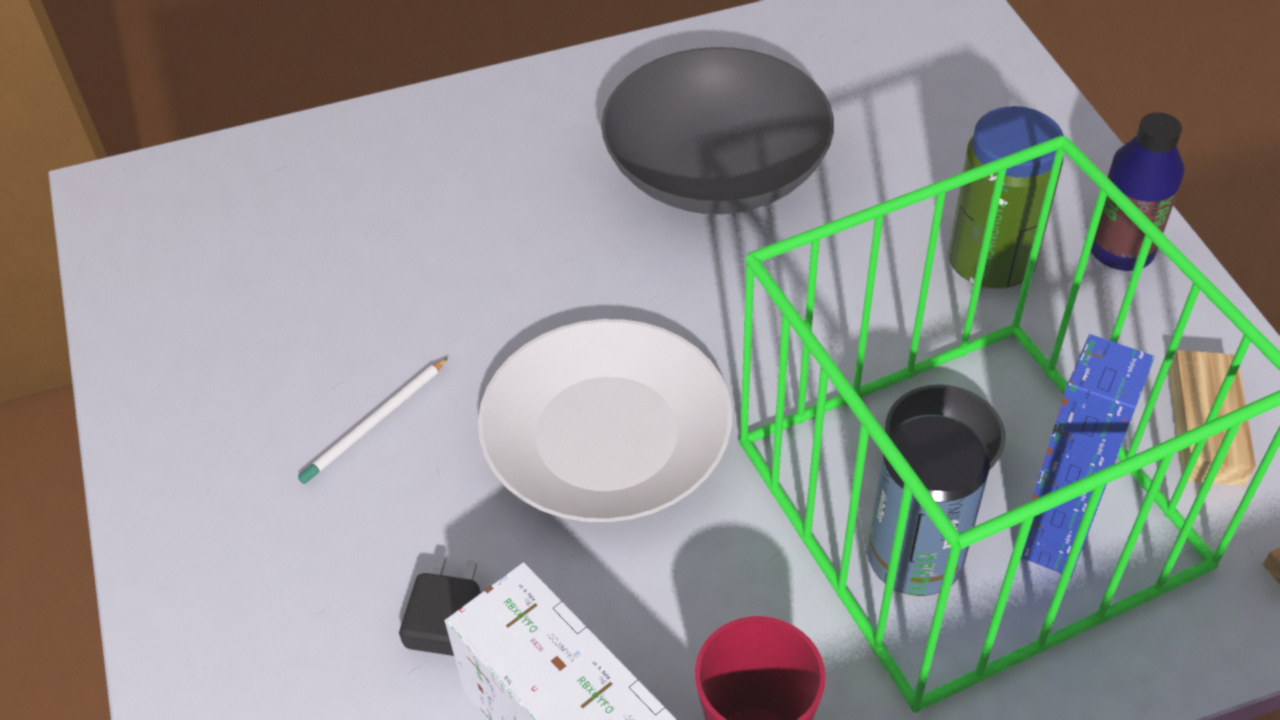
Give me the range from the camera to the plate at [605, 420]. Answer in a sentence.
Relative to the camera, the plate at [605, 420] sits at a depth of 108.5 centimeters.

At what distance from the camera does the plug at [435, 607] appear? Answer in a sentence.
The plug at [435, 607] sits 96.6 centimeters from the camera.

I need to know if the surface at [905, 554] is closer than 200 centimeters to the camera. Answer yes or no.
Yes

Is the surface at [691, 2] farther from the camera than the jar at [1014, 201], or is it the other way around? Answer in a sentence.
Of the surface at [691, 2] and the jar at [1014, 201], the camera is farther from the surface at [691, 2].

